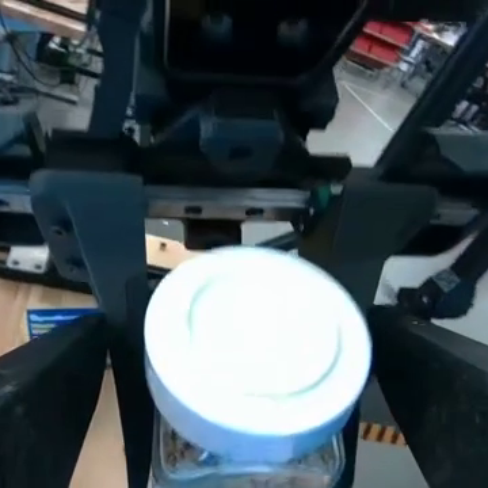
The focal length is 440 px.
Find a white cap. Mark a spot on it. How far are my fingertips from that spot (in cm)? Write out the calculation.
Where the fingertips would meet: at (233, 324), depth: about 11.0 cm
White cap: at (258, 339), depth: about 8.6 cm
Ahead = object depth - fingertip depth = 8.6 - 11.0 = -2.4 cm
Right of the fingertips: about 0.3 cm
Down from the fingertips: about -0.1 cm
Straight-line distance = sqrt(ahead^2 + right^2 + down^2) = sqrt((-2.4)^2 + 0.3^2 + (-0.1)^2) = 2.4 cm
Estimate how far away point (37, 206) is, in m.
0.118
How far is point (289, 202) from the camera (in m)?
0.144
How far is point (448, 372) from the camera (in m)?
0.075
